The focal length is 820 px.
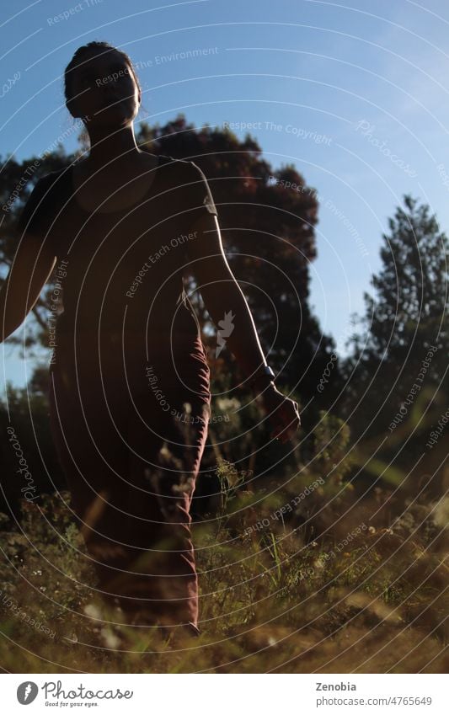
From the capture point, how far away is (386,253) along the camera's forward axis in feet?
34.2

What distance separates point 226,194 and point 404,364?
364cm

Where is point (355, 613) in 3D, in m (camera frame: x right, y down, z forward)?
(0.65, 1.27, 4.04)

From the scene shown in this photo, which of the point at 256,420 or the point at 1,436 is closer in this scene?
the point at 256,420

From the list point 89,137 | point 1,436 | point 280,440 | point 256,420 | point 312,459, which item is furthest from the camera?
point 1,436

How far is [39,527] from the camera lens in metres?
6.18

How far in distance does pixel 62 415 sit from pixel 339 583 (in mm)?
1812

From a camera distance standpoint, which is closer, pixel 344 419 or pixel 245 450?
pixel 245 450

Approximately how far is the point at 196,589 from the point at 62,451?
90 cm

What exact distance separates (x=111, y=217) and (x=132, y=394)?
31.5 inches

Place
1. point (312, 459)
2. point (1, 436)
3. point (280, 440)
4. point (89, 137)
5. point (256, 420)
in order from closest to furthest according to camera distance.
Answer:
point (280, 440) → point (89, 137) → point (312, 459) → point (256, 420) → point (1, 436)

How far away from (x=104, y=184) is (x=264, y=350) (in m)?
7.36

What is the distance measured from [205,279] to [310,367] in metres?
7.87

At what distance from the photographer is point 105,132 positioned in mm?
3889

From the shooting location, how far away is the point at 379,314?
33.3ft

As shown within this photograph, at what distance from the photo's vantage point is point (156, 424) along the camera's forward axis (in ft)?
11.7

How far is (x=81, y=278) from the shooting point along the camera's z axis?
3.68 m

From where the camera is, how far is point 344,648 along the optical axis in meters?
3.68

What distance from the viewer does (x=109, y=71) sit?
3900 mm

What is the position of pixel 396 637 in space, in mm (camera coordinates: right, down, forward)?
(798, 1299, 3787)

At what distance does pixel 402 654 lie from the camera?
142 inches

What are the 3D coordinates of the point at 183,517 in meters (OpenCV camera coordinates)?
(-0.18, 0.69, 3.54)
